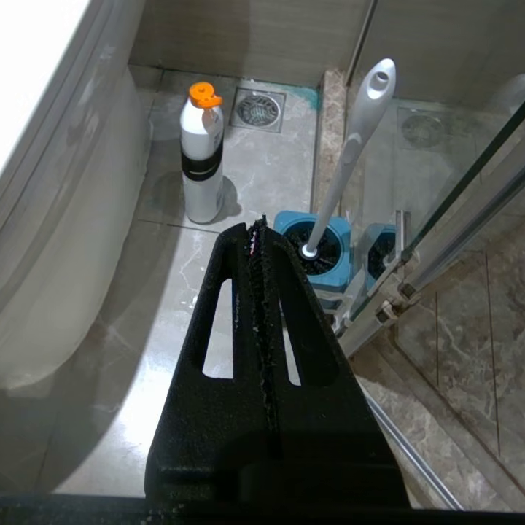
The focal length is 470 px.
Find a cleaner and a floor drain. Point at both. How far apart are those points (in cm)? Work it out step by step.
Cleaner: at (200, 117), depth: about 58.4 cm
Floor drain: at (258, 106), depth: about 90.4 cm
Offset across the image: about 16.6 cm
Depth offset = 90.4 - 58.4 = 32.0 cm
Straight-line distance = sqrt(offset across the image^2 + depth offset^2) = sqrt(16.6^2 + 32.0^2) = 36.0 cm
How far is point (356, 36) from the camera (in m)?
0.793
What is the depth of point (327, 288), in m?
0.564
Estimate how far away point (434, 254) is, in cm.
34.1
